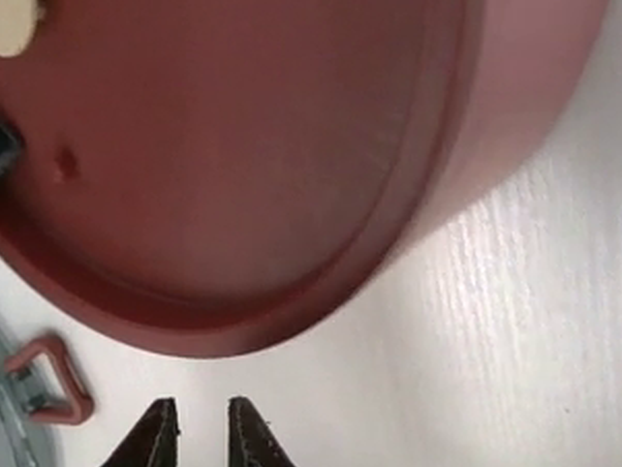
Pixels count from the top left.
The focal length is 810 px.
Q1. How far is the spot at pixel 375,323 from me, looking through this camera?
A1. About 0.220m.

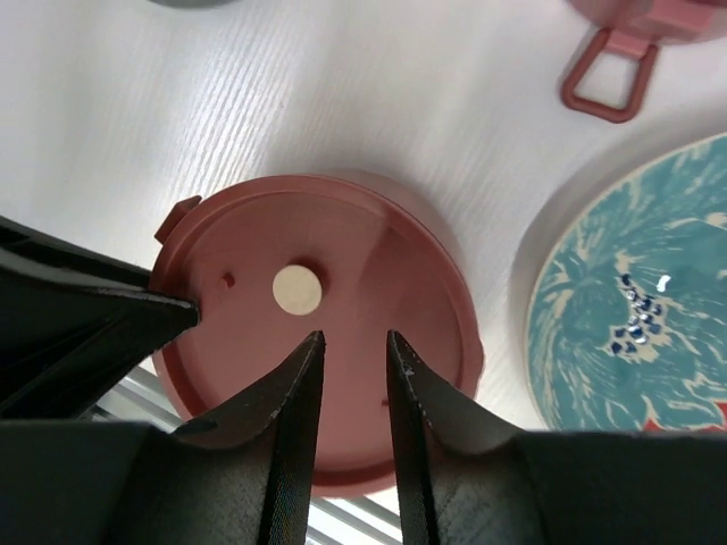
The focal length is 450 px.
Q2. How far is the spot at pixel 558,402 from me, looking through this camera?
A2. About 0.253m.

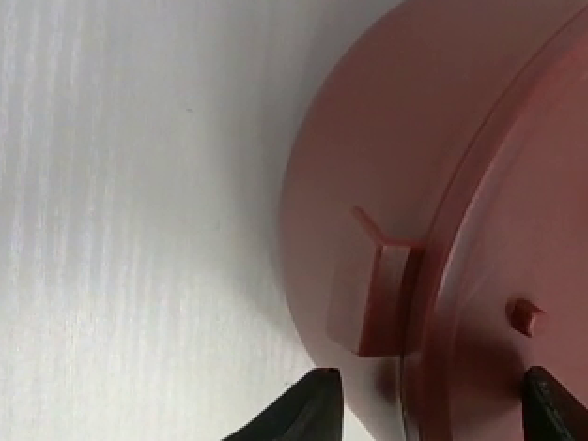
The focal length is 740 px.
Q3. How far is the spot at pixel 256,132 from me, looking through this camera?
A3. About 0.203m.

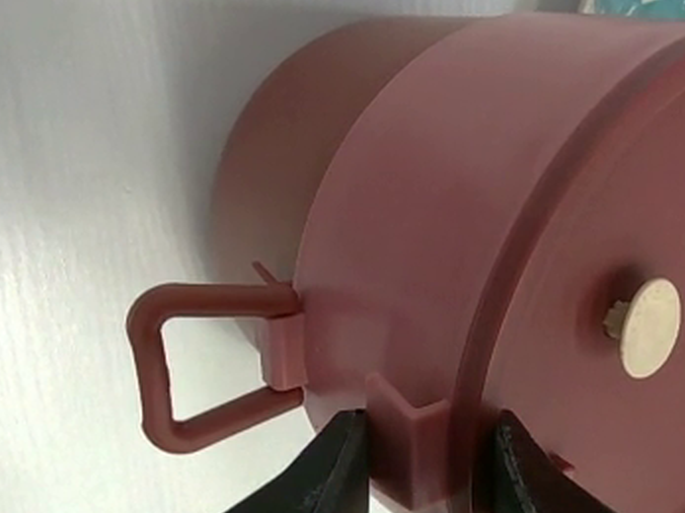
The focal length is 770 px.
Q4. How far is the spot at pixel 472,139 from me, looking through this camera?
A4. About 0.141m.

